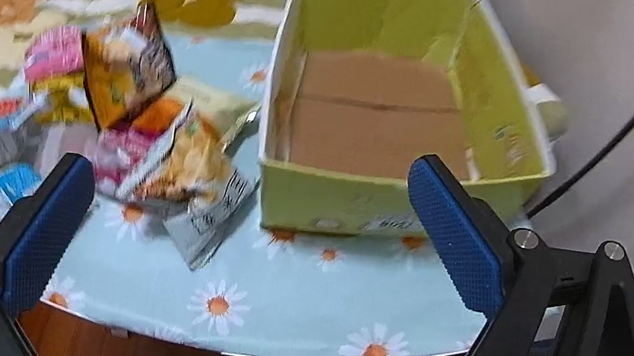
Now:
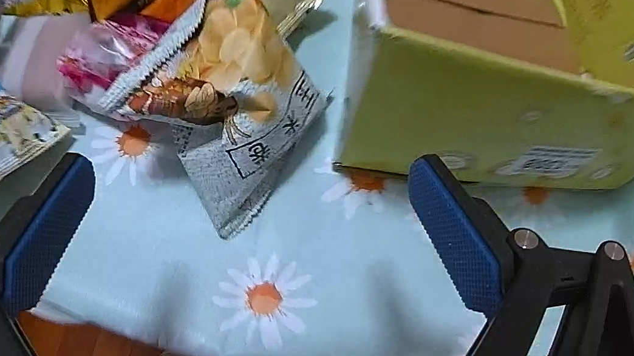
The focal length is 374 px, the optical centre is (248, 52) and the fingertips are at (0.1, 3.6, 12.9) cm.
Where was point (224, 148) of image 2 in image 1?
[189, 217]
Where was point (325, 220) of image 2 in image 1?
[255, 259]
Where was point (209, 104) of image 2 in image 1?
[178, 194]
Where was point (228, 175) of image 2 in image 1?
[192, 232]
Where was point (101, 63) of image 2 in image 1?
[109, 164]
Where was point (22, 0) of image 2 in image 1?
[43, 111]
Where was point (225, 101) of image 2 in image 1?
[187, 192]
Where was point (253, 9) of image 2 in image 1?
[203, 137]
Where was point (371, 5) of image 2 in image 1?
[261, 144]
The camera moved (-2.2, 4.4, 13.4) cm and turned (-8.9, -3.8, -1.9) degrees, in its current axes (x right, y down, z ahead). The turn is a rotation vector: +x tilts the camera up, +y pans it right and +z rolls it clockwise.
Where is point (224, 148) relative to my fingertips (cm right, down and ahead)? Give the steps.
In image 1: (189, 217)
Lens distortion: too large to triangulate
Depth by eye ≈ 18.7 cm
Right of the camera = (x - centre x) · depth / focal length = (224 - 248) · 18.7 / 374 = -1.2 cm
Down from the camera = (y - centre y) · depth / focal length = (148 - 52) · 18.7 / 374 = 4.8 cm
From the fingertips = (right, down, depth) - fingertips = (-1.2, 4.8, 18.7) - (0.1, 3.6, 12.9) = (-1.3, 1.2, 5.8) cm
Between the fingers? no
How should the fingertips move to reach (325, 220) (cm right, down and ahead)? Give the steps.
In image 1: (255, 259)
Lens distortion: too large to triangulate
Depth by eye ≈ 19.5 cm
Right of the camera ≈ 4.4 cm
Down from the camera ≈ 9.6 cm
From the fingertips = (right, down, depth) - fingertips = (4.4, 9.6, 19.5) - (0.1, 3.6, 12.9) = (4.3, 6.0, 6.6) cm
Between the fingers? no
